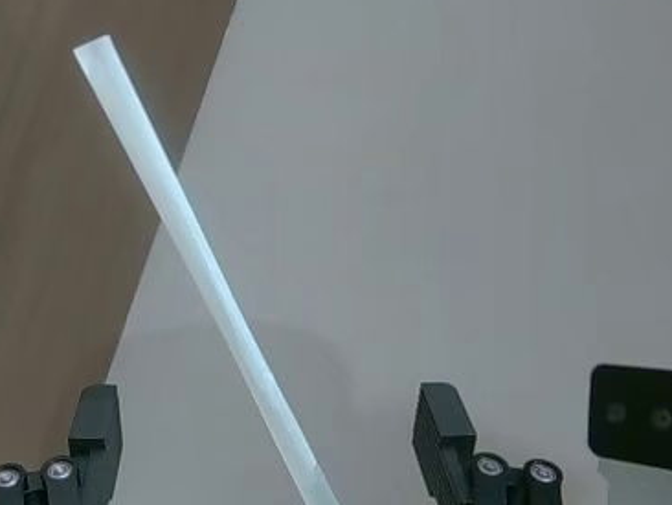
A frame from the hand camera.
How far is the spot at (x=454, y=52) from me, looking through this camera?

63.6 cm

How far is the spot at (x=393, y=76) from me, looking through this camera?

65.4 cm

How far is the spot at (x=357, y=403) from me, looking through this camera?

66.7 cm

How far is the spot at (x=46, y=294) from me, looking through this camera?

56.9 cm

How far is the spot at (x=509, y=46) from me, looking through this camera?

61.8 cm

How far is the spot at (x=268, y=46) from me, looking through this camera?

69.2 cm

